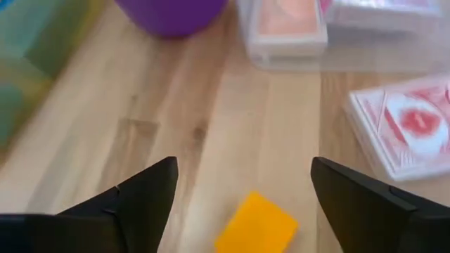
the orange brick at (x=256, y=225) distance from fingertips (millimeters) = 38
